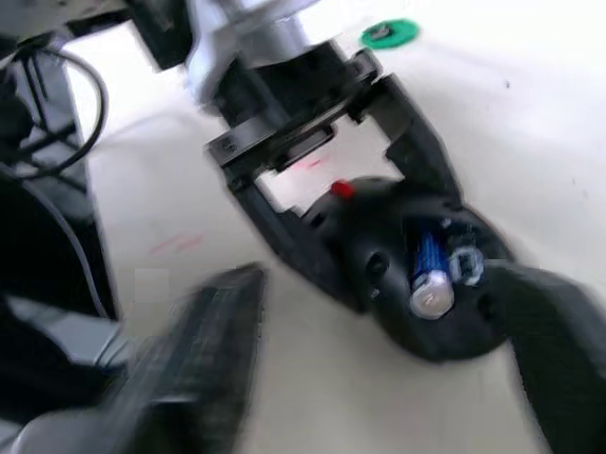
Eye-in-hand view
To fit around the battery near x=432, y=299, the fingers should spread 0.013 m.
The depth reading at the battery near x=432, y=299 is 0.146 m.
